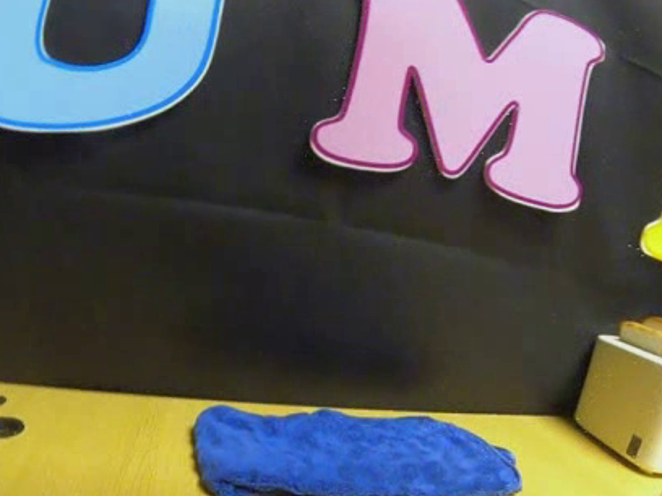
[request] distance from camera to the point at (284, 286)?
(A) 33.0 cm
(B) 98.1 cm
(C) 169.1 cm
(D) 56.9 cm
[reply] D
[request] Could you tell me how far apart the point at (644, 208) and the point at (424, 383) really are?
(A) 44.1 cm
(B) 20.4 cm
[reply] A
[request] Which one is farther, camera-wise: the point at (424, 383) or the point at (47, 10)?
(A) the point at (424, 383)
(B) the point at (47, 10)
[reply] A
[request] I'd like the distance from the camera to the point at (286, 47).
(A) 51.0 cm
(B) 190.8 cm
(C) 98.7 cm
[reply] A
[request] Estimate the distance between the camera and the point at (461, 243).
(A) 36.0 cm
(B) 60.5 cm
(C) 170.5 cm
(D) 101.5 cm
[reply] B
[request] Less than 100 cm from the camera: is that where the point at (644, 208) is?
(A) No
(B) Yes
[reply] B
